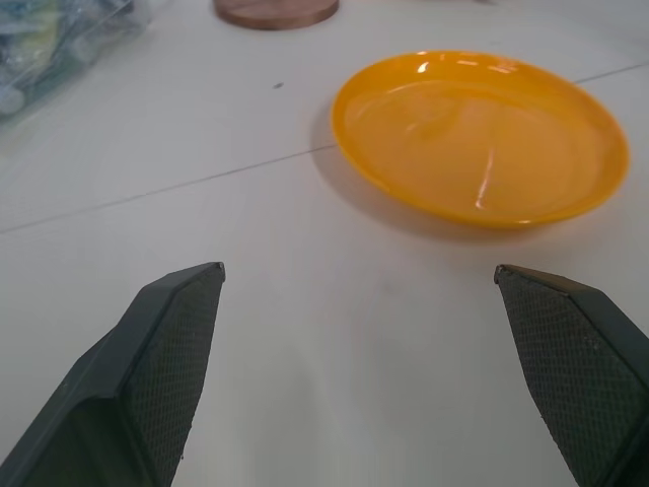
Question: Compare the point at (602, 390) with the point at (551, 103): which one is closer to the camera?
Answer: The point at (602, 390).

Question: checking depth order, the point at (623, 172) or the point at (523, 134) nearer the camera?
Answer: The point at (623, 172).

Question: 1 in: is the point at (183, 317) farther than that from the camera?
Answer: Yes.

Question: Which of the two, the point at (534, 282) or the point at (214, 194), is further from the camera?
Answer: The point at (214, 194).

